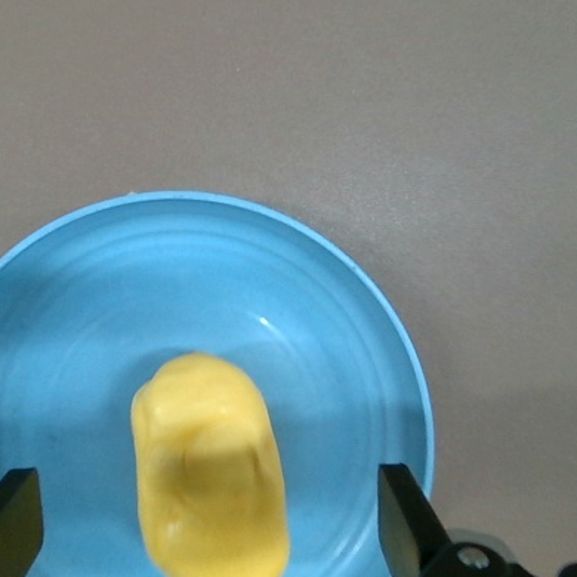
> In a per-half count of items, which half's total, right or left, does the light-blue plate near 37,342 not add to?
right
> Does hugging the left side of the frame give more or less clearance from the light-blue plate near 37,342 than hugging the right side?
less
